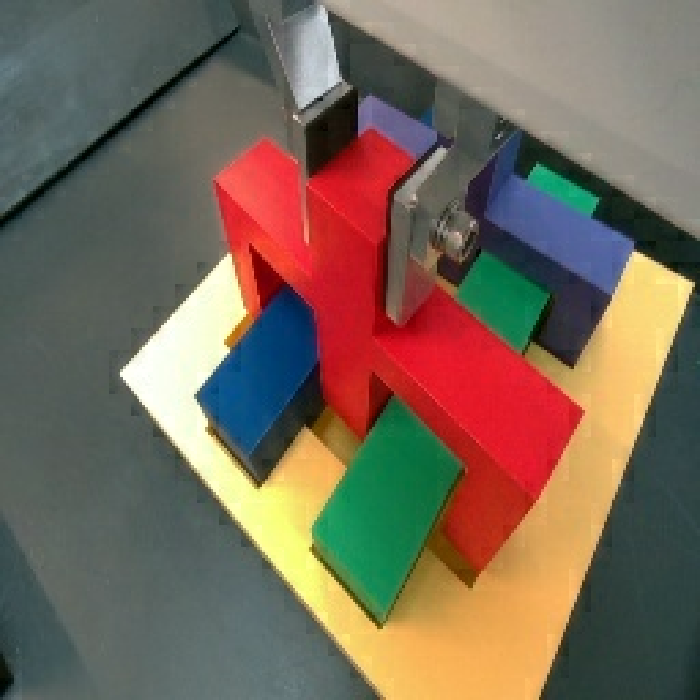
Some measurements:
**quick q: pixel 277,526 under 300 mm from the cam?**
Yes

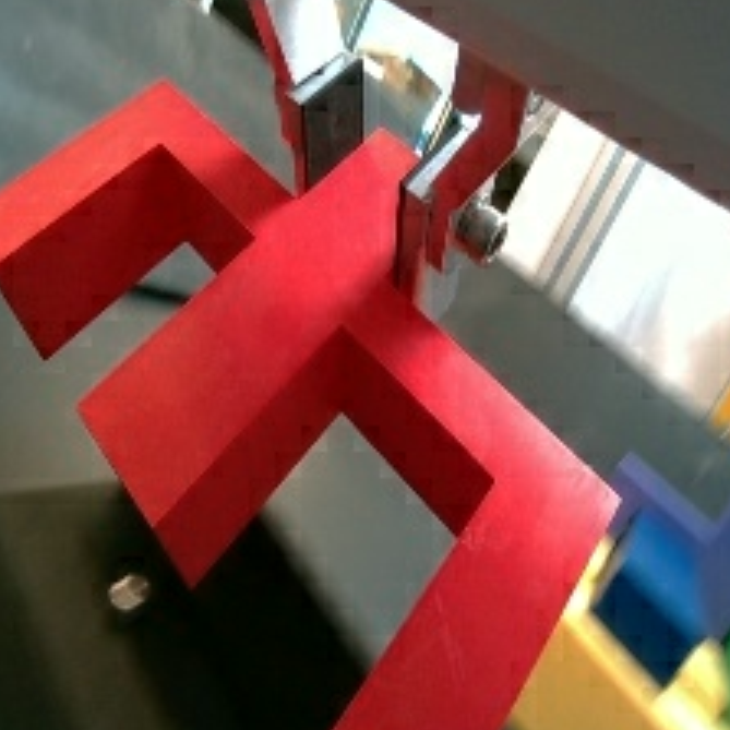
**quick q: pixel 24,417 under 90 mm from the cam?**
No

